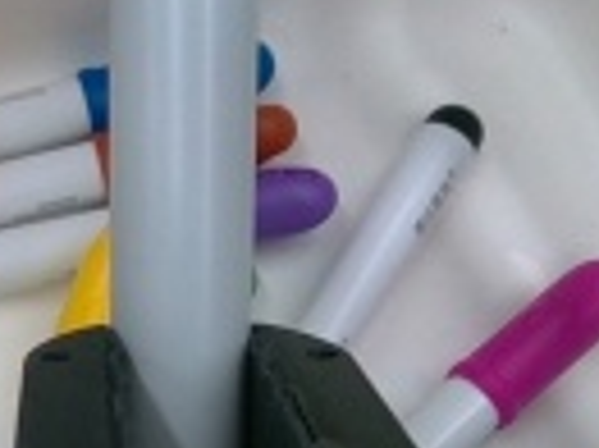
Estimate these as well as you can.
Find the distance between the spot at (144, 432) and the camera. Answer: 10 cm.
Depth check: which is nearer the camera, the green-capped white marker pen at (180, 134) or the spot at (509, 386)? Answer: The green-capped white marker pen at (180, 134).
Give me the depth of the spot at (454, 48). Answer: 26 cm.
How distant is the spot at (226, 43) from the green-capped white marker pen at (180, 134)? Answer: 1 cm.
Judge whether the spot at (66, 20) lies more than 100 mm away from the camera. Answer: Yes.
